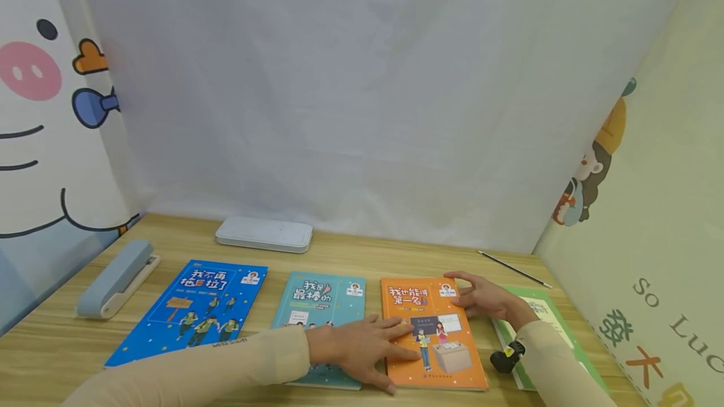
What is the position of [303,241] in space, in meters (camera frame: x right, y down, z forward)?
(-0.145, 0.092, 0.655)

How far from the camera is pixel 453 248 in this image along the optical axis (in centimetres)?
75.4

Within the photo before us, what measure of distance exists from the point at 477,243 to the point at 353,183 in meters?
0.380

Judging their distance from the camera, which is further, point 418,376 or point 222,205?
point 222,205

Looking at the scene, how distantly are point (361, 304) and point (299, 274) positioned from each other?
0.143 m

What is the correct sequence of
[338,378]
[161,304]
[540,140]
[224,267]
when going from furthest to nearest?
[540,140]
[224,267]
[161,304]
[338,378]

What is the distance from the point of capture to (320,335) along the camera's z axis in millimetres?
383

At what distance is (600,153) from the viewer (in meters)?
0.625

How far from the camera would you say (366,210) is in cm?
71.8

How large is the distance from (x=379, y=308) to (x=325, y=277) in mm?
129

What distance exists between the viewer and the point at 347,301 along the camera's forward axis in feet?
1.784

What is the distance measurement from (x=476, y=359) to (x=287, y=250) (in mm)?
435

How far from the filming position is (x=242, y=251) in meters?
0.642

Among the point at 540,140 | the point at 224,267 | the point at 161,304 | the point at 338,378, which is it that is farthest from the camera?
the point at 540,140

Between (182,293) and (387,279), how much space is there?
38.6 centimetres

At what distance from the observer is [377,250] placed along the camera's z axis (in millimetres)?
702

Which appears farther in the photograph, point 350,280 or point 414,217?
point 414,217

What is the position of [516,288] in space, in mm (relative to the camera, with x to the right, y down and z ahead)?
(327, 205, 633)

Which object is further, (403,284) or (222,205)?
(222,205)

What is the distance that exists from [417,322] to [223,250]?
0.441 meters

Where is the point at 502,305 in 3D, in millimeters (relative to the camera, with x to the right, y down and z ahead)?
(231, 192, 493)

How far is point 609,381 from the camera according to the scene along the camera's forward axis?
1.641ft

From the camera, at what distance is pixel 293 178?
0.666 m
